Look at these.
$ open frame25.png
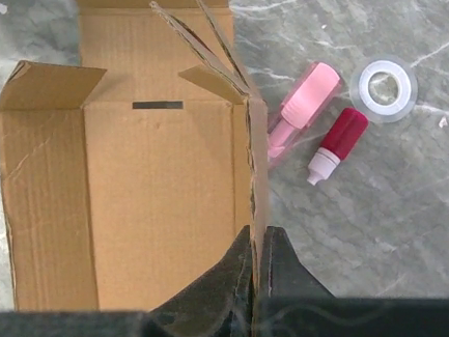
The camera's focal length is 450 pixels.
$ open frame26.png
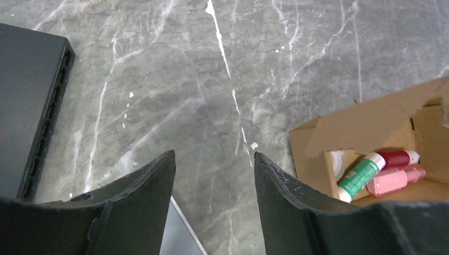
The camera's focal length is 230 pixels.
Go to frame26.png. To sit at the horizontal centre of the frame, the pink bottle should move left.
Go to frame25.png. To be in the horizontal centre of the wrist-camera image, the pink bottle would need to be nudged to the left.
